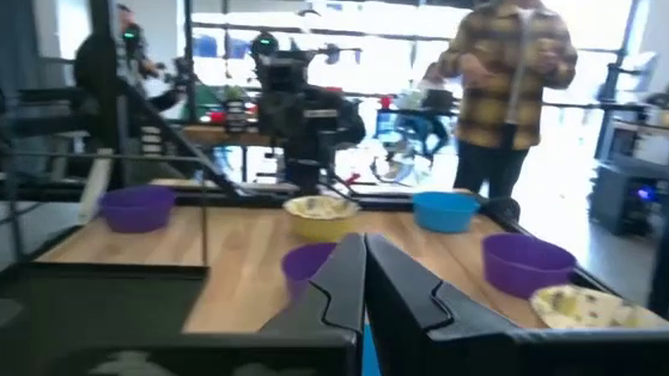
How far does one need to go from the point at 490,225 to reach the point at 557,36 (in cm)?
120.6

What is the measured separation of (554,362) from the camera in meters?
0.035

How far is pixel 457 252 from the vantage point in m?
0.606

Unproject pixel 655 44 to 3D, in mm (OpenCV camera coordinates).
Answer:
(2886, -1287, 3473)

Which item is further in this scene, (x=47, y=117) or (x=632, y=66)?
(x=632, y=66)

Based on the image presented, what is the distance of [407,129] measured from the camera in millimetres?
3975

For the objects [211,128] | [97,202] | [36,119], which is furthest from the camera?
[211,128]

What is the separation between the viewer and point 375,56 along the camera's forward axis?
4.078 metres

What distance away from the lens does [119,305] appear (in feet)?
1.384

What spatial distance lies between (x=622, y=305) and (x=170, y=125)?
28.35 inches

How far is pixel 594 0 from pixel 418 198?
157.69 inches

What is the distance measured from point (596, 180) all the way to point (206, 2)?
4008 millimetres

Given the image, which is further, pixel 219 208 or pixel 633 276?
pixel 633 276

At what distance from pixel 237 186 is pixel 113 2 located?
38.9 centimetres

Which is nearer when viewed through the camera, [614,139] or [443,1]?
[614,139]

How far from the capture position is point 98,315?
0.404 meters

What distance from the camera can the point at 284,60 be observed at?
1.991ft

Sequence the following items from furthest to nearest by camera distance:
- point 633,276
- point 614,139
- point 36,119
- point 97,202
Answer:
point 614,139 > point 633,276 > point 36,119 > point 97,202

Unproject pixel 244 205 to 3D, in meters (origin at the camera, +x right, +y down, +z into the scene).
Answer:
(-0.176, 0.034, 0.765)

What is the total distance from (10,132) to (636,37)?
4.606m

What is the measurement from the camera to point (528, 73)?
1565 millimetres

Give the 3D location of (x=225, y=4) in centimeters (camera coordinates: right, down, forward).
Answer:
(-108.7, -183.6, 387.1)

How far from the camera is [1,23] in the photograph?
2934mm
